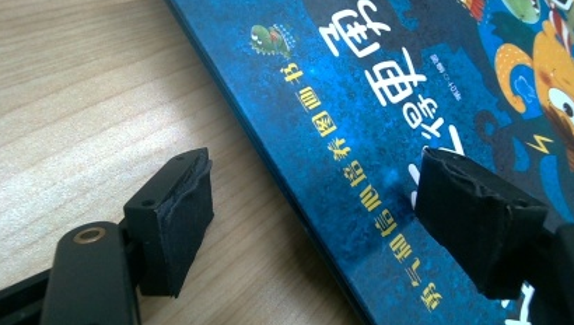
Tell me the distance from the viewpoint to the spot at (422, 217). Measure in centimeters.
10 cm
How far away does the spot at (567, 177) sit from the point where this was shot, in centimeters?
17 cm
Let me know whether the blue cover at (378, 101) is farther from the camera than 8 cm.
yes
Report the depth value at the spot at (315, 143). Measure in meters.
0.09 m
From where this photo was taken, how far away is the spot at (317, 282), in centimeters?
11 cm
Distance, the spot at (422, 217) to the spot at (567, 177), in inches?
5 in
